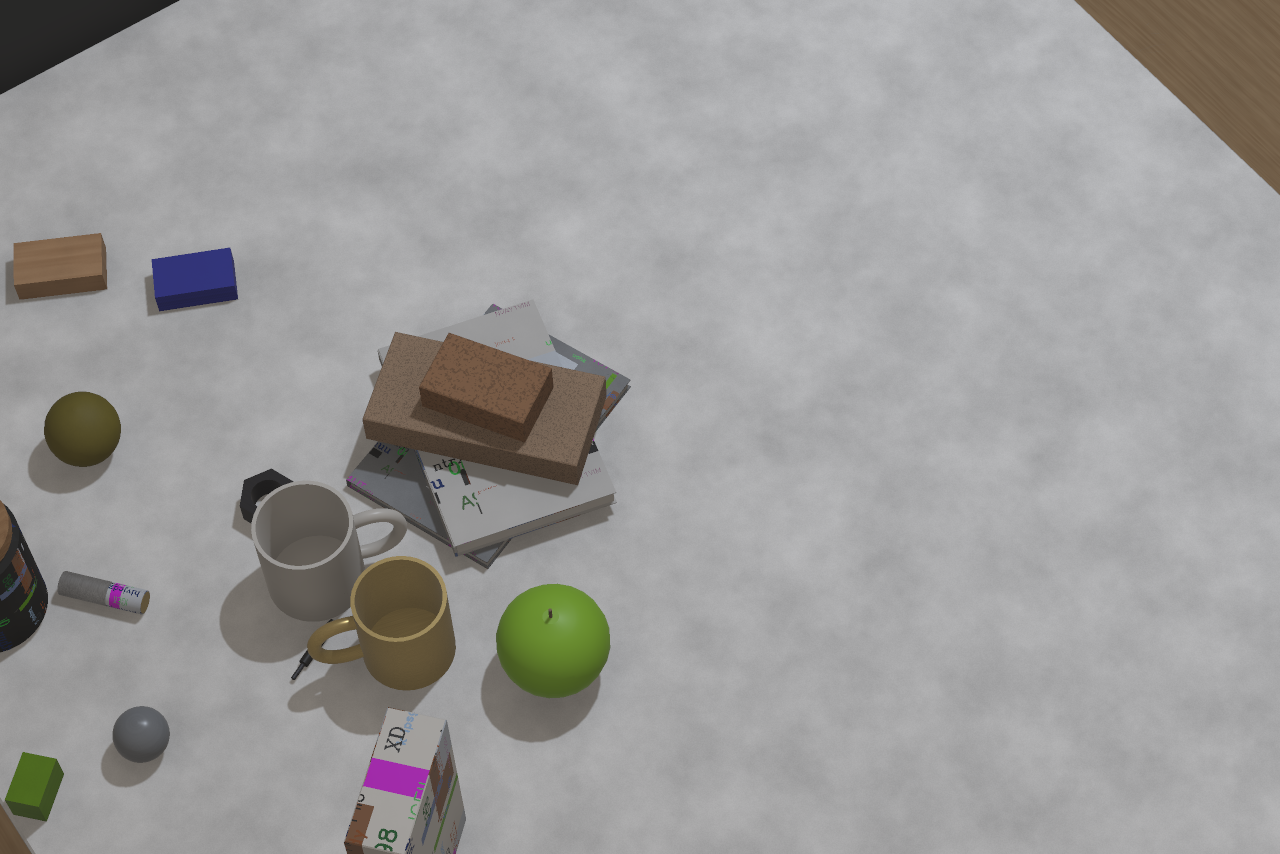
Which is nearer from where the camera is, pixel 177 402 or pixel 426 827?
pixel 426 827

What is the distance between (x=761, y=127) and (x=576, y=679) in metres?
0.54

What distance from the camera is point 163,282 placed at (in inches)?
79.79

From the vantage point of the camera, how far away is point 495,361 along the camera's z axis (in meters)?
1.91

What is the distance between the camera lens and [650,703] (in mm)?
1851

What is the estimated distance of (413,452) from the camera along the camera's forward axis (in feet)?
6.40

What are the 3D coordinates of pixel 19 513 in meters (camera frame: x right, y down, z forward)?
(-0.465, 0.065, 1.943)

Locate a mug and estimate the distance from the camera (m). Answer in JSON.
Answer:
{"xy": [315, 547], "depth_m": 1.918}

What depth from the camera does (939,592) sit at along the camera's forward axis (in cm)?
189.3

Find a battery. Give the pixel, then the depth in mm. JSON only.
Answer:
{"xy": [103, 592], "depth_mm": 1886}

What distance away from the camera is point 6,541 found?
179.7cm

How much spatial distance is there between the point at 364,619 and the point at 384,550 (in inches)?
2.45

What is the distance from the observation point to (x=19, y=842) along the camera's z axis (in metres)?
2.46

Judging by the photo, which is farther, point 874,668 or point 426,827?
point 874,668

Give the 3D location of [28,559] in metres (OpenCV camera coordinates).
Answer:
(-0.435, 0.094, 1.841)

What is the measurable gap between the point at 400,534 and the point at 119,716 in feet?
0.78

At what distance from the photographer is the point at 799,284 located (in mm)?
2037

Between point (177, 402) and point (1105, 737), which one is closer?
point (1105, 737)

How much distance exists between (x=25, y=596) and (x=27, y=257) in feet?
1.06
